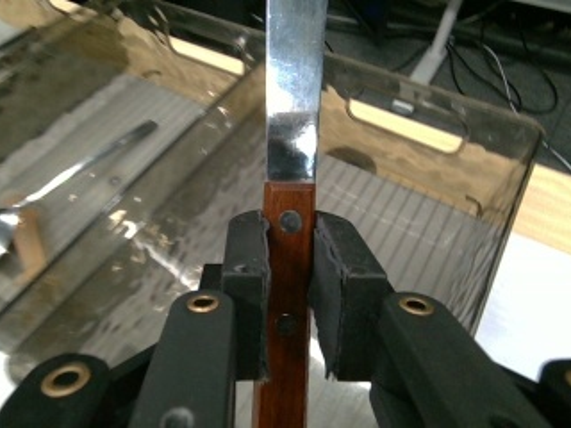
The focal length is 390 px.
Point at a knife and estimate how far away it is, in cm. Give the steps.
Location: (286, 177)
Endpoints: (263, 212), (315, 215)
Span in pixels = sqrt((315 - 263)^2 + (215 - 212)^2) = 52 px
True span: about 1.2 cm
Distance = focal length * true span / span in pixels = 390 * 1.2 / 52 = 9.0 cm
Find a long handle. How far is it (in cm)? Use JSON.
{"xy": [148, 125], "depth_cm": 34.3}
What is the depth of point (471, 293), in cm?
18.2
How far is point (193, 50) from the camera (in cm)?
33.6
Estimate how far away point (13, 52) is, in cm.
29.4
